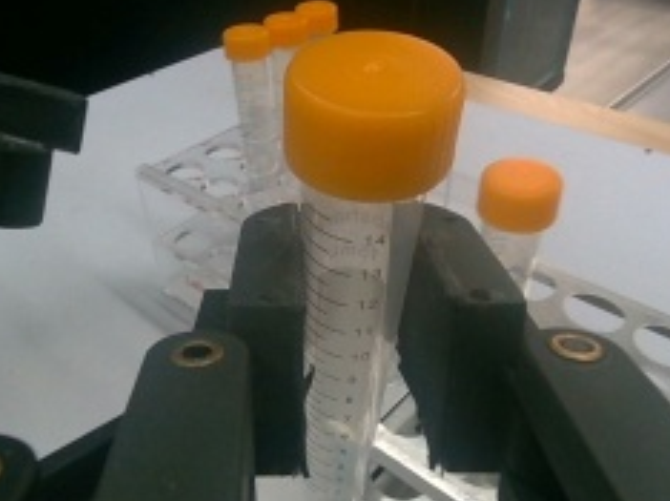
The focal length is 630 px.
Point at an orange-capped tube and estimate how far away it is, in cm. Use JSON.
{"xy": [519, 181], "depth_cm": 15.9}
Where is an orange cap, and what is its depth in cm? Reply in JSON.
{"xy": [370, 81], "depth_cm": 6.2}
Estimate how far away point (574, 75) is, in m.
2.331
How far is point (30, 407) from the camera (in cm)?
26.9
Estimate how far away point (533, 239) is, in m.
0.164
